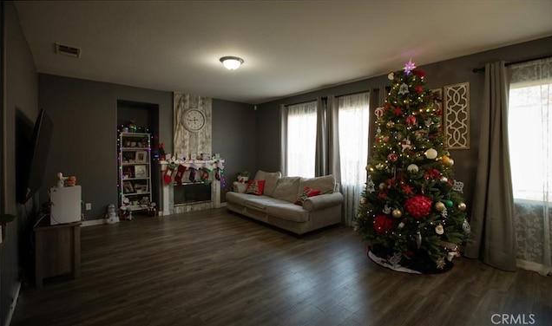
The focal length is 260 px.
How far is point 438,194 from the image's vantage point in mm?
2980

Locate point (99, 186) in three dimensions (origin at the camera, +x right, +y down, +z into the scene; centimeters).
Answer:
(-320, 43, 474)

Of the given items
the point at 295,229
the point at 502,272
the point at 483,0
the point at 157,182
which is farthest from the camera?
the point at 157,182

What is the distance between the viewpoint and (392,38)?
2.90 metres

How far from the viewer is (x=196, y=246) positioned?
3670 mm

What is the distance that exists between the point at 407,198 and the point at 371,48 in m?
1.83

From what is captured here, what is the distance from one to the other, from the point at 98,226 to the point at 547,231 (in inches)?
249

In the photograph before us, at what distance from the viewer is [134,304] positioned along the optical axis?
7.46ft

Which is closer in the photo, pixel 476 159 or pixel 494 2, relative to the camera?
pixel 494 2

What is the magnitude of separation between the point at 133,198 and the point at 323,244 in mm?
4091

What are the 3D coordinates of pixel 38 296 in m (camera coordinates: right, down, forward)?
(-2.16, 1.22, 2.39)

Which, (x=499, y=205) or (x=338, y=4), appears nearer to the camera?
(x=338, y=4)

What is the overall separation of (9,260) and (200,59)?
285 cm

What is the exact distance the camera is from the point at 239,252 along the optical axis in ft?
11.4

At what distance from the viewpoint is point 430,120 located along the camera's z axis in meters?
3.07

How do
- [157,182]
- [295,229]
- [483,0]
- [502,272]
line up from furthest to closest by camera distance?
[157,182], [295,229], [502,272], [483,0]

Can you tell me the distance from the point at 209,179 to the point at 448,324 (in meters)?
5.07

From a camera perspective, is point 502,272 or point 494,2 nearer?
point 494,2

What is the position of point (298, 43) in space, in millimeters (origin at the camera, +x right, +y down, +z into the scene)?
(257, -1385, 3041)

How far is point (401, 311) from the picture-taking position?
2.19 metres

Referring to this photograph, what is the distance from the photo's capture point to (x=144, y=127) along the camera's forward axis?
5.74 metres

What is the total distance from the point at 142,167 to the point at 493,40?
6.05 m

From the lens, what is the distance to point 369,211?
331 cm
